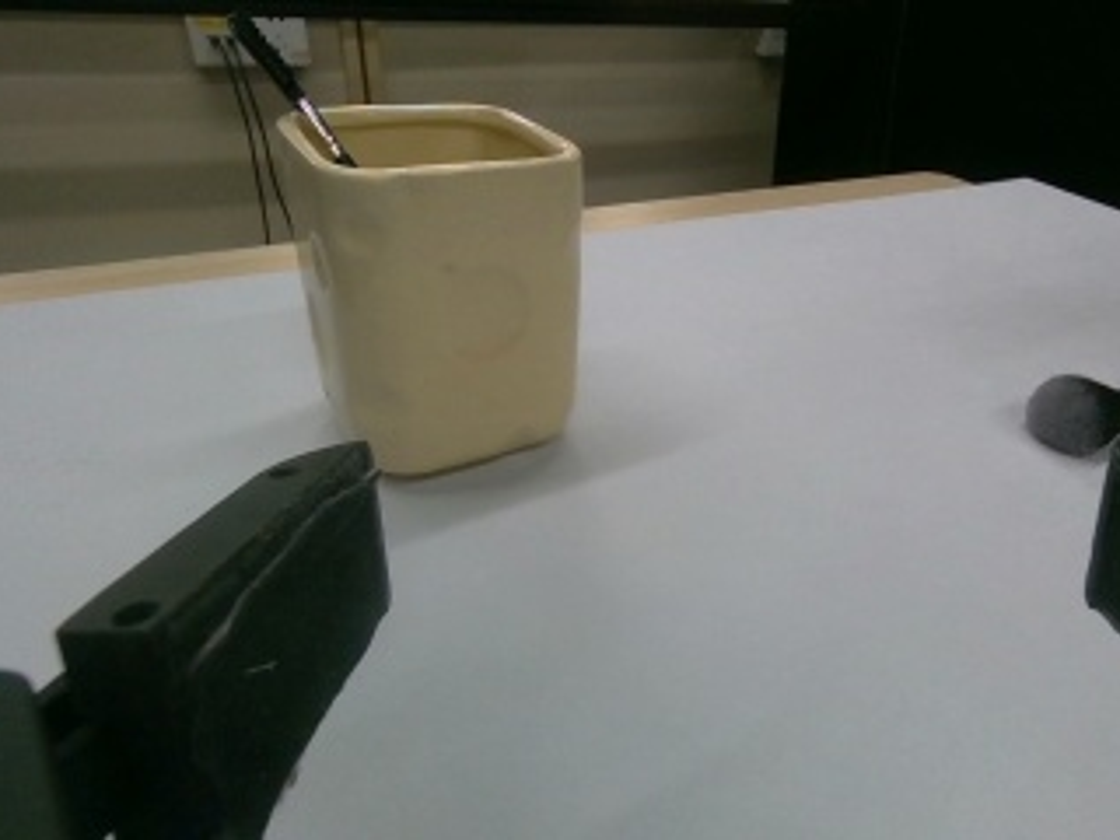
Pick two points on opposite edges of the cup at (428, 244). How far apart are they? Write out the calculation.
Real size ≈ 13.3 cm
Opposite edges: (428, 106), (428, 470)
Size in pixels = 470 - 106 = 364 px
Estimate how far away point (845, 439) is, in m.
0.31
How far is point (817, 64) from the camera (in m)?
1.40
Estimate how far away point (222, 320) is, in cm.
35.3
